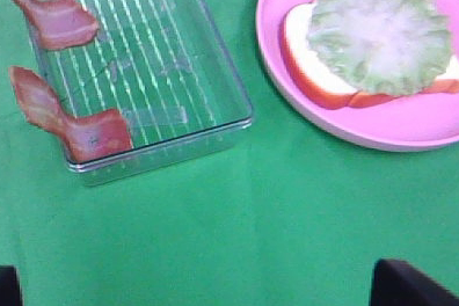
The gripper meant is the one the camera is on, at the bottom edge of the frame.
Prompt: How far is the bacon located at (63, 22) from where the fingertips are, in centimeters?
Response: roughly 39.0 centimeters

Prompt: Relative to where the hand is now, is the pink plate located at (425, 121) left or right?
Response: right

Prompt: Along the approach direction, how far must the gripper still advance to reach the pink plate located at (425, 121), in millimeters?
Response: roughly 329 millimeters

